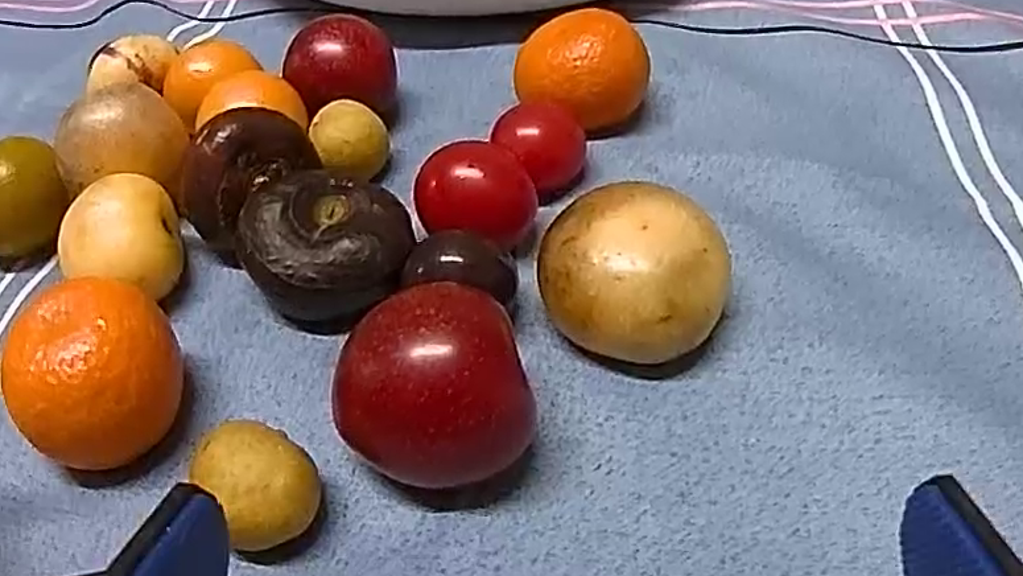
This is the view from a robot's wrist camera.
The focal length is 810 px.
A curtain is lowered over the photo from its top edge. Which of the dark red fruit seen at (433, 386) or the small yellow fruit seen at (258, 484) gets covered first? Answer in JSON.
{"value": "the dark red fruit"}

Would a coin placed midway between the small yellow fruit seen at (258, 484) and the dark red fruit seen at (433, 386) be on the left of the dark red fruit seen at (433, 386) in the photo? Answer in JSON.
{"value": "yes"}

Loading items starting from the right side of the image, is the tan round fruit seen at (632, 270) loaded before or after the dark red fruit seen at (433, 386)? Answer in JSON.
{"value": "before"}

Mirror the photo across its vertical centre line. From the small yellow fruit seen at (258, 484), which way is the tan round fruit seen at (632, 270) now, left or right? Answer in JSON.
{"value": "left"}

